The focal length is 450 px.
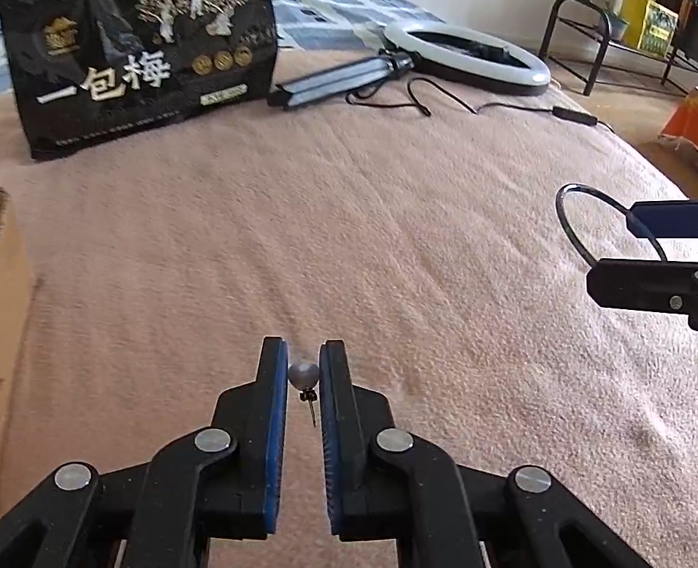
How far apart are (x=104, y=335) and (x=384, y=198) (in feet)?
0.676

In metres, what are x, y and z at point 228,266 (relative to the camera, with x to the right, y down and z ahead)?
(-0.068, -0.010, 0.250)

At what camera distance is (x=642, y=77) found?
211.1 cm

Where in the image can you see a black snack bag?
(142,52)

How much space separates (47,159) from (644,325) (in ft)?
1.529

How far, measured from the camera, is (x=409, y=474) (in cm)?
7.3

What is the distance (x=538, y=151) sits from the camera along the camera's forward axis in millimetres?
415

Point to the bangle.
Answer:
(572,235)

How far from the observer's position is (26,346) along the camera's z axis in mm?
187

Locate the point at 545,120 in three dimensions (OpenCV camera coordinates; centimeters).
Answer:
(23.9, -18.7, 47.8)

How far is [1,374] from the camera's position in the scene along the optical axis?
0.506ft

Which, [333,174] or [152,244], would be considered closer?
[152,244]

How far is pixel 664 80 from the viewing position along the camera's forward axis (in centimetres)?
226.3

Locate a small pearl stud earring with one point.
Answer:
[304, 379]

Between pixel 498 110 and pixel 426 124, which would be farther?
pixel 498 110

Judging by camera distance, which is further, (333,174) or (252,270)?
(333,174)

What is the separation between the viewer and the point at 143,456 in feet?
0.551

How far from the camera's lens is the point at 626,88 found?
1.881 metres

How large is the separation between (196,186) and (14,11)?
0.194m

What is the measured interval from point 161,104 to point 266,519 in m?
0.348
